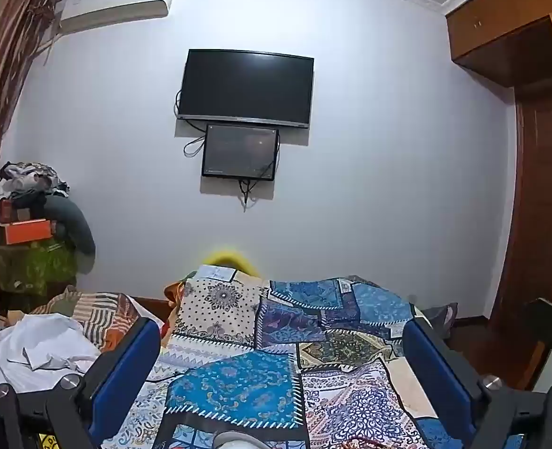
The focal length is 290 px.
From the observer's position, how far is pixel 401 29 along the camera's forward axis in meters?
1.566

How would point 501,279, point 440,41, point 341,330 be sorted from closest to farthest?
1. point 341,330
2. point 440,41
3. point 501,279

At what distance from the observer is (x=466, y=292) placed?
6.173 feet

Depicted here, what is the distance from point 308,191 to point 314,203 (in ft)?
0.255

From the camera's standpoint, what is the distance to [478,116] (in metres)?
1.698

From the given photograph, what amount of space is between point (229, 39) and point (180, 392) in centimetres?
178.8

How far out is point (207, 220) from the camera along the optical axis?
5.357 ft

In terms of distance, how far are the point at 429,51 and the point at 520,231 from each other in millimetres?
1496

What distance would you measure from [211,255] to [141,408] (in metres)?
1.326

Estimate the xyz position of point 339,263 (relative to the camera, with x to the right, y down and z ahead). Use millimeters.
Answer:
(387, 240, 1741)

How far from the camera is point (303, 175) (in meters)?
1.647

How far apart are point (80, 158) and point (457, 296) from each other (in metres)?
2.847

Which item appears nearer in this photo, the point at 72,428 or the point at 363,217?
the point at 72,428

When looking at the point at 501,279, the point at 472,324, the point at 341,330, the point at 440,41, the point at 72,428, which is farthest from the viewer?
the point at 472,324

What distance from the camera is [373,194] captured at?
1.699m

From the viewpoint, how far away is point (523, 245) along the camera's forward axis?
1571 millimetres

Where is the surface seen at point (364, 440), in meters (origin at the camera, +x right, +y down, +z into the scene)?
(0.115, 0.282, 0.291)

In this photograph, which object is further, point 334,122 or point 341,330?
point 334,122

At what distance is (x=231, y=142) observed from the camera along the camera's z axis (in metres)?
1.515

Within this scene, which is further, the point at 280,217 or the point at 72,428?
the point at 280,217

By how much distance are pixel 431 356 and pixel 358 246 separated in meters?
1.723

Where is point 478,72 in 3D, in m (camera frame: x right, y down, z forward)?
(1.582, -1.230, 1.641)

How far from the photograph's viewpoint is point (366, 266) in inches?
69.31
